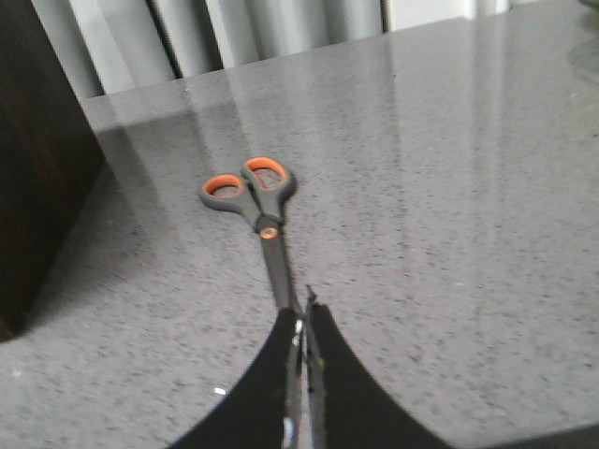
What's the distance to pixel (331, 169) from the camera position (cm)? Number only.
39.9

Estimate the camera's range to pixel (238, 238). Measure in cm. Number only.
33.9

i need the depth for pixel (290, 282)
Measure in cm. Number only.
28.6

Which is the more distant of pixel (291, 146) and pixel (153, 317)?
pixel (291, 146)

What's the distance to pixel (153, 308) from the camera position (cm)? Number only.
29.3

